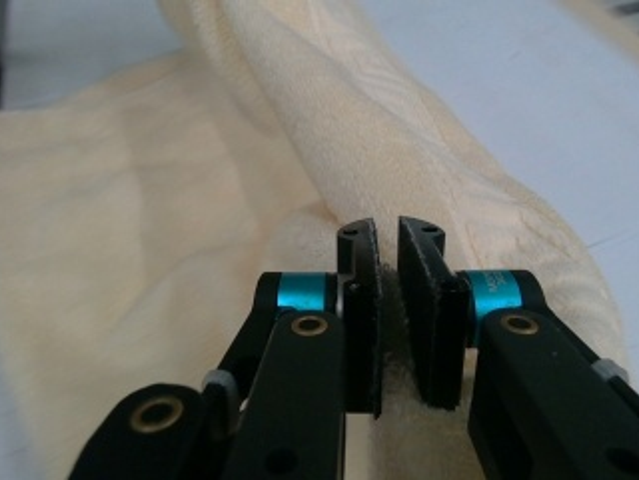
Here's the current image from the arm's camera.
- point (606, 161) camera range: 290 millimetres
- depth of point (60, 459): 195 millimetres
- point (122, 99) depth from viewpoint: 343 millimetres
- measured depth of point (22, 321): 235 millimetres
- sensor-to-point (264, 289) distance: 88 millimetres
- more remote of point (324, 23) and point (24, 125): point (24, 125)
